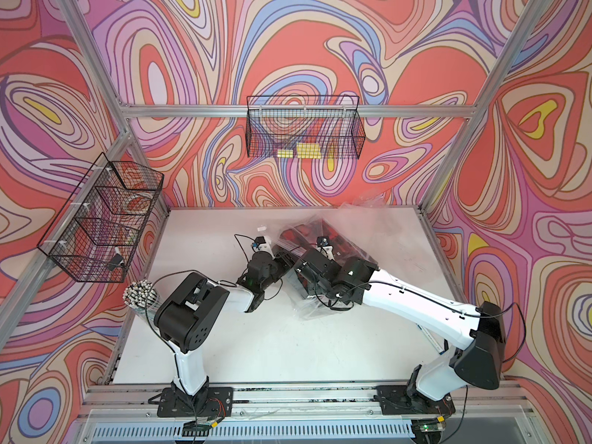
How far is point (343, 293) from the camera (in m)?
0.514
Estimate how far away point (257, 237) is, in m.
0.884
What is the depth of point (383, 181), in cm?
117.3
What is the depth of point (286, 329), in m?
0.888
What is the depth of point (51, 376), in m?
0.651
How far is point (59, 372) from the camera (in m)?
0.677
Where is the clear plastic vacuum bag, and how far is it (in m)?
(325, 262), 0.578 m
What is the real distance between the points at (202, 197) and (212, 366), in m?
0.709
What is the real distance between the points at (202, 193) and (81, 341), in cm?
69.1
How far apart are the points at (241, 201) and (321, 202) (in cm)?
36.8
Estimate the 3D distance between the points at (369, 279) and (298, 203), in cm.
79.0
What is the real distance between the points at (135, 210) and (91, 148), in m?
0.214
